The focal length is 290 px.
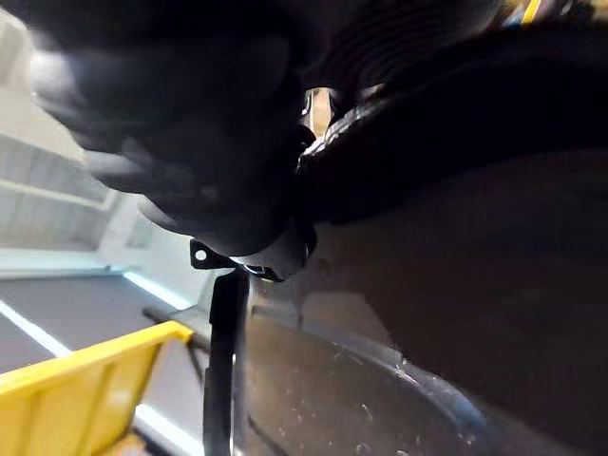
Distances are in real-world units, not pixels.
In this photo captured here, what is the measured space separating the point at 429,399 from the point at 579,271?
6.4cm

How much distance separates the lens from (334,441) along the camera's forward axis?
0.425 feet

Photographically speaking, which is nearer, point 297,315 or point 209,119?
point 209,119

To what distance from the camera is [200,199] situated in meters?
0.063

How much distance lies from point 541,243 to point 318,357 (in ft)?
0.305

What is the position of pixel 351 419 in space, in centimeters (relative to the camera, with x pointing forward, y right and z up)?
(12.1, 2.3, -7.7)

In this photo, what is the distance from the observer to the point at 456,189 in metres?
0.102

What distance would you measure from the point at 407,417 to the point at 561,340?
56 mm

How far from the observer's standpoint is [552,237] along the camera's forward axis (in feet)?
0.316

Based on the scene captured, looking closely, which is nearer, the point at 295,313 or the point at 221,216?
the point at 221,216

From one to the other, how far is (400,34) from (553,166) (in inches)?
2.51

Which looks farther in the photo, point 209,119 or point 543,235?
point 543,235

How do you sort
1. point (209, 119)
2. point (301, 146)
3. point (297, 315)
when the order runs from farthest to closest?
point (297, 315) > point (301, 146) > point (209, 119)

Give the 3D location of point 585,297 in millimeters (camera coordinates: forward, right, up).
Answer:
(90, 93, -19)

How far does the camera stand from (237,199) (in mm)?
64

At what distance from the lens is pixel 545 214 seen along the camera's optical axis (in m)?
0.096

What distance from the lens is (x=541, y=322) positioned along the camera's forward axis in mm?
95

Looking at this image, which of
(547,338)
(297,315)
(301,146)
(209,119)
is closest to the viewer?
(209,119)

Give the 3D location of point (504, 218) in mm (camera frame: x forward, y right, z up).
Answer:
(100, 72, 6)

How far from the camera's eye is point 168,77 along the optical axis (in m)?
0.046

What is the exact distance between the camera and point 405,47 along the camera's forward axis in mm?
70

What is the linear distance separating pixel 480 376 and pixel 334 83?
0.301 ft

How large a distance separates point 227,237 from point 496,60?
0.076 metres
